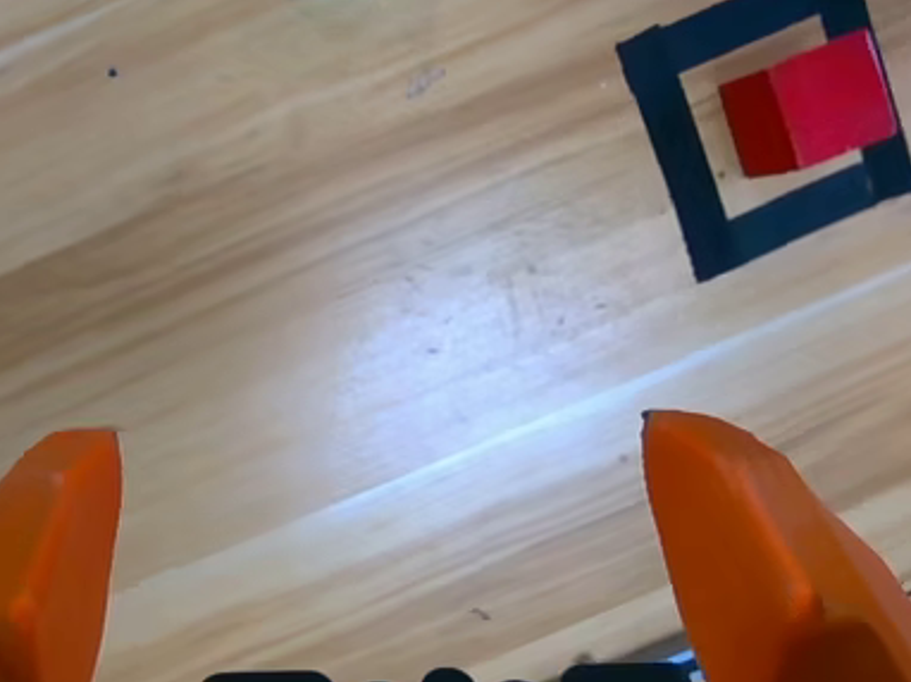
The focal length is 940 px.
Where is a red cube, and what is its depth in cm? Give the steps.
Position in the image: (819, 106)
Edges: (790, 57), (827, 158)
Apparent span = √((827 − 790)² + (158 − 57)²) = 108 px
Physical span ≈ 3.9 cm
Distance = focal length × physical span / apparent span = 940 × 3.9 / 108 = 33.9 cm
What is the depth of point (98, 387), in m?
0.382
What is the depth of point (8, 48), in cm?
36.1
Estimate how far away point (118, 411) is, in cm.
38.4
